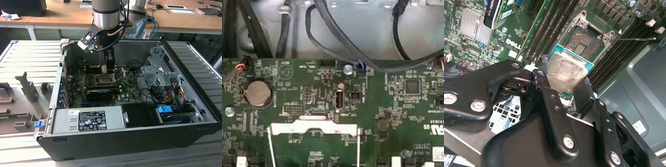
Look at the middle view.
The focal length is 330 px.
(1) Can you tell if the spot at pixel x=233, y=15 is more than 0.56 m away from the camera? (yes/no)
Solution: No.
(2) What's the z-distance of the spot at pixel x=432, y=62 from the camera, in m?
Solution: Depth: 0.262 m.
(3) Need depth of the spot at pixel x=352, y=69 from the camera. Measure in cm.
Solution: Around 26.4 cm.
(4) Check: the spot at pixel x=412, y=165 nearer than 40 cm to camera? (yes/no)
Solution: Yes.
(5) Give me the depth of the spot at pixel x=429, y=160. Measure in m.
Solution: 0.245 m or so.
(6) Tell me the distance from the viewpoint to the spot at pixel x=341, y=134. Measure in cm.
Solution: Depth: 25.4 cm.
